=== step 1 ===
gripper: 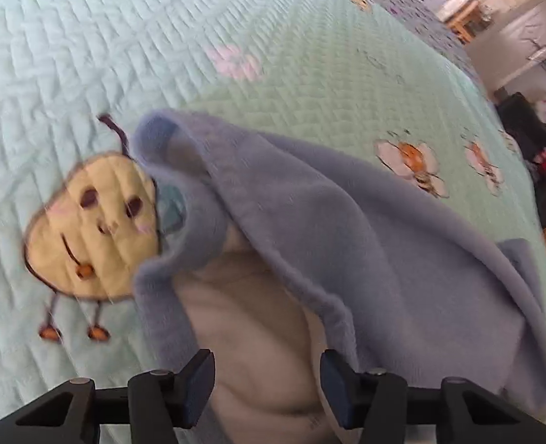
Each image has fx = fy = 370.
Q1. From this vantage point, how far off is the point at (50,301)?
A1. Approx. 14.8 cm.

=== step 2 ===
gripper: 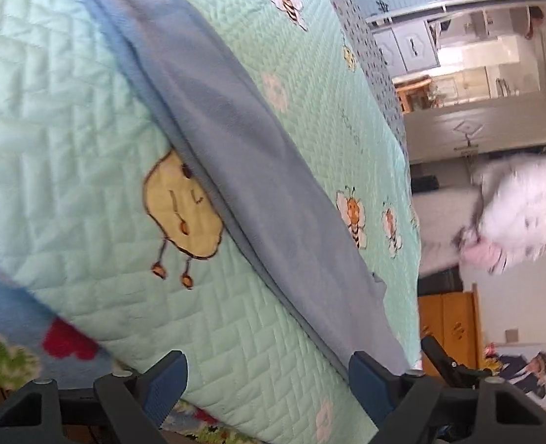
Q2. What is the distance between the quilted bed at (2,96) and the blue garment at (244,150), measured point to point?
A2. Approx. 18.2 cm.

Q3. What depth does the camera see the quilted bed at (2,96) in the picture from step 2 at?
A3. Approx. 12.4 cm.

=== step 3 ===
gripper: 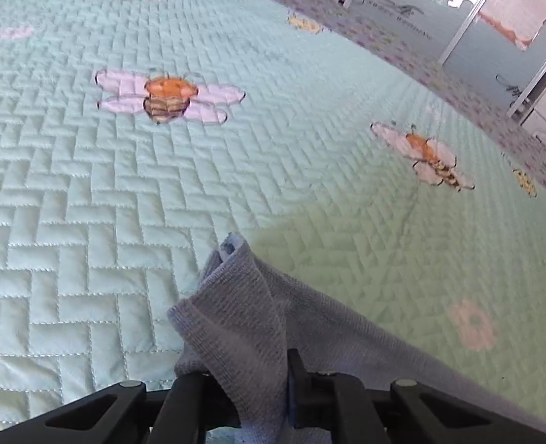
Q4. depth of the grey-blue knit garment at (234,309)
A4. Approx. 12.5 cm.

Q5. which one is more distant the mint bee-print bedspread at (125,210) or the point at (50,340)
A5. The mint bee-print bedspread at (125,210).

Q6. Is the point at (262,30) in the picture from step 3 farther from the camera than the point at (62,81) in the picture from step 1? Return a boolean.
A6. True

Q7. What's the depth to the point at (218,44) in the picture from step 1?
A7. Approx. 32.2 cm.

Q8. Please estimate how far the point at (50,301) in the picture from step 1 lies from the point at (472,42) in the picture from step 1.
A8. Approx. 378.7 cm.

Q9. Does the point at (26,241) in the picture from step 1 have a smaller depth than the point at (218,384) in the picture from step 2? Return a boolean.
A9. True

